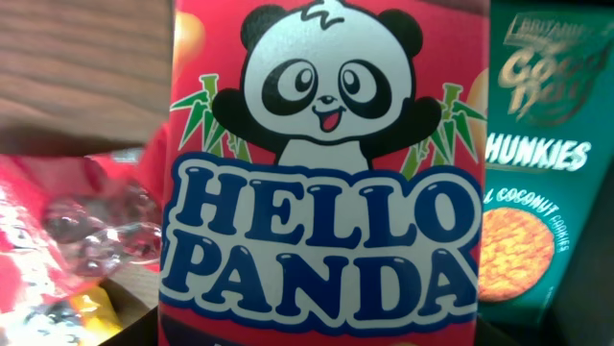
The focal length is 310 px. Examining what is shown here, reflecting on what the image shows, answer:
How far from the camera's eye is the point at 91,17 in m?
0.185

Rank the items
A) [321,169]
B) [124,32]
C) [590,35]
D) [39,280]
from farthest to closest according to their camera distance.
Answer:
[39,280], [124,32], [590,35], [321,169]

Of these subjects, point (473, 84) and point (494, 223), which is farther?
point (494, 223)

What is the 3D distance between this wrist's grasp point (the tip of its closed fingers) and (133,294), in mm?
219

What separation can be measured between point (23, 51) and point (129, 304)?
0.641 feet

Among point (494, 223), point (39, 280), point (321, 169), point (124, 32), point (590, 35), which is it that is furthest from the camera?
point (39, 280)

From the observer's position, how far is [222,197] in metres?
0.057

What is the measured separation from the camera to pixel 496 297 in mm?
172

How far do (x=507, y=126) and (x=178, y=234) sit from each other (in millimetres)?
145

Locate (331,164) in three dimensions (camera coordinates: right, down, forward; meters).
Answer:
(0.004, -0.002, 0.056)

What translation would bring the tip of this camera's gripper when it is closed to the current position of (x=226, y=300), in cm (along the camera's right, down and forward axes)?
(-1.4, -1.1, -4.0)

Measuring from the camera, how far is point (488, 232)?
0.521ft

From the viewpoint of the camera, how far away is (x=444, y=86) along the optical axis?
0.057m

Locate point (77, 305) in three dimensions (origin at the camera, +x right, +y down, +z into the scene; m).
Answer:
(-0.170, 0.096, 0.225)

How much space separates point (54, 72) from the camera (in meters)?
0.197

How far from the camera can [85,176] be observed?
0.193m

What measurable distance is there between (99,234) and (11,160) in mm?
70

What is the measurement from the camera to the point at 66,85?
199mm

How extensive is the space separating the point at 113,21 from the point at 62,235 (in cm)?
13.4

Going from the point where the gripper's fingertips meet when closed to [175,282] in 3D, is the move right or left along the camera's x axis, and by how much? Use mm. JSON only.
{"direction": "left", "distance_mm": 24}

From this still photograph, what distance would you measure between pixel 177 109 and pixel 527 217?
167mm

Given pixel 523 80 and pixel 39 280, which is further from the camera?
pixel 39 280

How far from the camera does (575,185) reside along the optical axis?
0.480ft

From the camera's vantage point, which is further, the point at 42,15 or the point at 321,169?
the point at 42,15

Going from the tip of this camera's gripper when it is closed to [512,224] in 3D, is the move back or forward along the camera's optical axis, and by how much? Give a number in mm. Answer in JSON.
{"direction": "forward", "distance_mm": 61}

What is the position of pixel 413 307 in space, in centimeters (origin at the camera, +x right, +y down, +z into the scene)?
(1.8, 2.3, 5.3)

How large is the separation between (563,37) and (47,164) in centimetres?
28.1
